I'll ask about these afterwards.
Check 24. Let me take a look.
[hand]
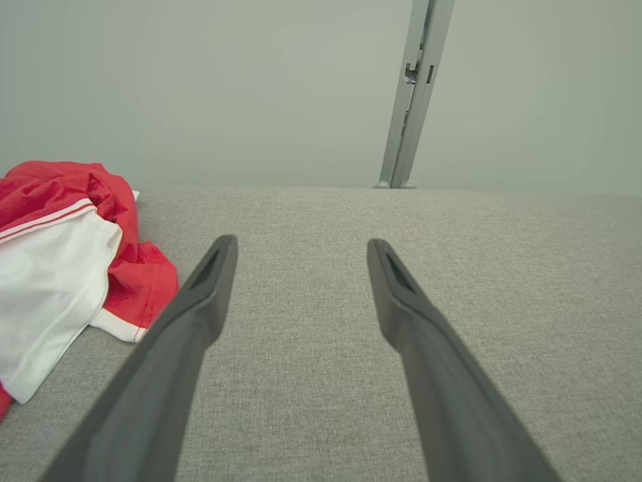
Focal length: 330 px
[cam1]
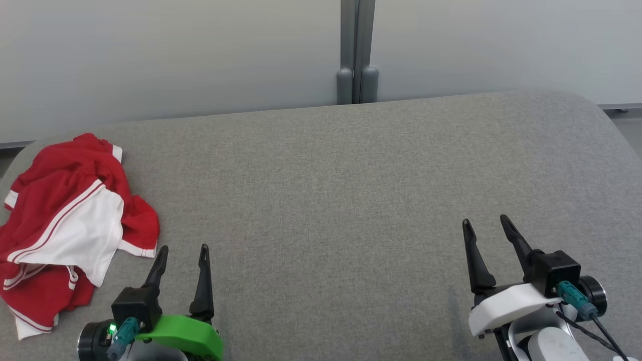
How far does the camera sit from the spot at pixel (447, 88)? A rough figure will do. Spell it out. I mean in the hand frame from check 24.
sixty-seven centimetres
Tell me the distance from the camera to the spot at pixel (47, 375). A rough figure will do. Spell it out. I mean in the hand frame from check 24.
nineteen centimetres
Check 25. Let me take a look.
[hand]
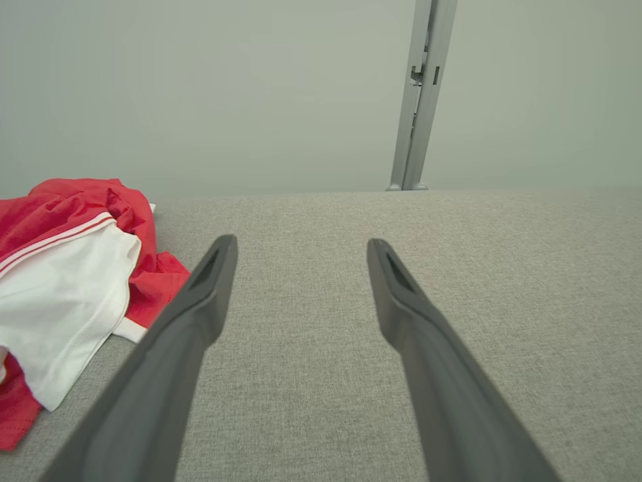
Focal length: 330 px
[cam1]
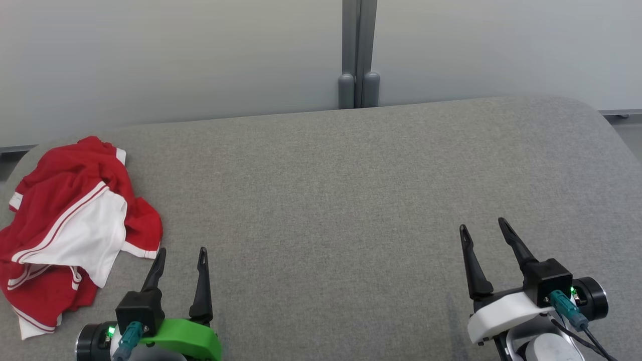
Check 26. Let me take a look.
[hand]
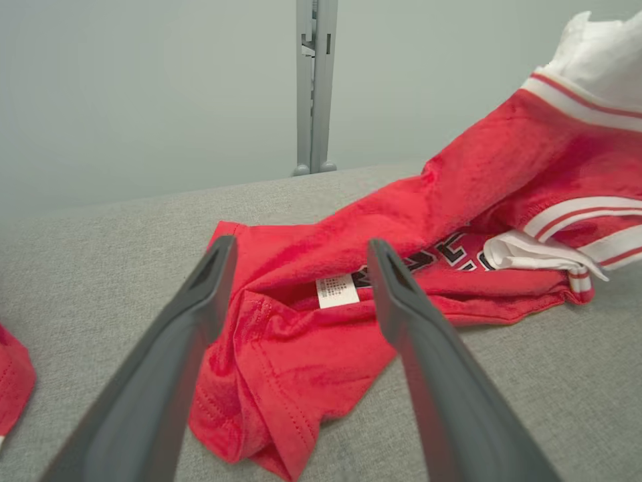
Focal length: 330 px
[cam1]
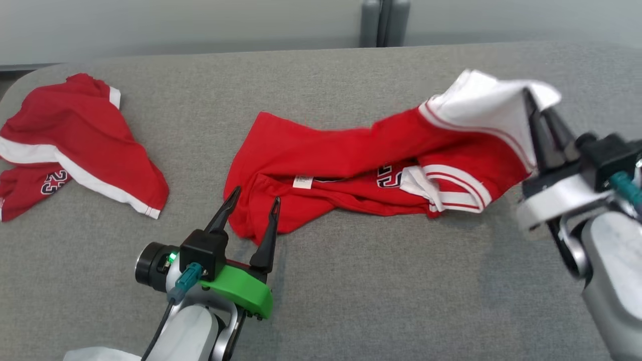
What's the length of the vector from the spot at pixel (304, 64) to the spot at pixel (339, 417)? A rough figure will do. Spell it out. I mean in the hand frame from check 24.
sixty centimetres
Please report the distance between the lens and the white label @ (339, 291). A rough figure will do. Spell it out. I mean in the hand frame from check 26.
twenty-one centimetres
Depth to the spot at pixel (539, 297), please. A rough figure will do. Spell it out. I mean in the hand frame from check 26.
twenty-four centimetres
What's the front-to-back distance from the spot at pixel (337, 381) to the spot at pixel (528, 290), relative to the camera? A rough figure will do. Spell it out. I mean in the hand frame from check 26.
five centimetres
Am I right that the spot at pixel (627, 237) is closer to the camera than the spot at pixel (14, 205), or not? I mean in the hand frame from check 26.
yes
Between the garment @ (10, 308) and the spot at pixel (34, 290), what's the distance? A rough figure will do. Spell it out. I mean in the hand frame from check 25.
two centimetres
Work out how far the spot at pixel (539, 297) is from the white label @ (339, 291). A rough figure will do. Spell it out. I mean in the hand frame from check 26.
fourteen centimetres
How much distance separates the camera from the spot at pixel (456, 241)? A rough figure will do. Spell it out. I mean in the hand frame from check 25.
thirty-four centimetres
